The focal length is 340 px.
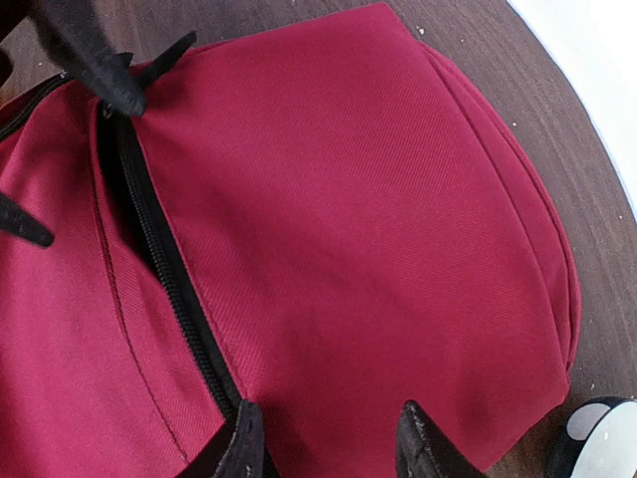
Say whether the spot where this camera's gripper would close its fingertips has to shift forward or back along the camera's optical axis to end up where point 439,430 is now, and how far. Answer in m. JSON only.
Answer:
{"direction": "back", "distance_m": 0.021}

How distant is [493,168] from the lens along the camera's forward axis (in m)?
0.14

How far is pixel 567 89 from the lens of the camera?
0.31m

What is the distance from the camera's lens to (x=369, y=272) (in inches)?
5.06

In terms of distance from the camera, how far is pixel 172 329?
128mm

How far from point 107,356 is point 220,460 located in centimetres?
10.1

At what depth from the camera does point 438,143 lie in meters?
0.14

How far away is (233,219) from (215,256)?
0.02 meters

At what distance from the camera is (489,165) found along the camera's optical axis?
0.467ft

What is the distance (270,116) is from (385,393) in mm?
119

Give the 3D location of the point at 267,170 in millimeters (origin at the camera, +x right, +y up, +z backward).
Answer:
(-22, 26, -128)

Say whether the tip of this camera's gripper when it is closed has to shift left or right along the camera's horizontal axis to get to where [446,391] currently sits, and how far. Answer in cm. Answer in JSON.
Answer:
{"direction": "right", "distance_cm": 5.0}

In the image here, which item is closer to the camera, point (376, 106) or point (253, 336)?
point (253, 336)

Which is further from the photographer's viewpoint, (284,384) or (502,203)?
(502,203)

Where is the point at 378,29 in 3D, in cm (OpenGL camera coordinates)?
(2.8, 10.5, -14.8)

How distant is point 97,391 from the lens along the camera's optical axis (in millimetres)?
124

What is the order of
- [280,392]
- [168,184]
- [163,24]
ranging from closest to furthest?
[280,392] → [168,184] → [163,24]

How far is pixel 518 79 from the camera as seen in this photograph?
0.30 meters

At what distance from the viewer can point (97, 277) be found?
13.3cm

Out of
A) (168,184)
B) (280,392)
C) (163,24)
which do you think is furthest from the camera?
(163,24)

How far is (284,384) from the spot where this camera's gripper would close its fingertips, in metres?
0.02

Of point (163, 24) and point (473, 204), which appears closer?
point (473, 204)

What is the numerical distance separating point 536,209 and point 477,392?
9.6 centimetres

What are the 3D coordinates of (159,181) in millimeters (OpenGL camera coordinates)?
(-64, 21, -120)

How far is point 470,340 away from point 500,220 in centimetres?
5.4

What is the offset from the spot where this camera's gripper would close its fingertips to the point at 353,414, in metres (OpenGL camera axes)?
(0.009, -0.008, -0.016)
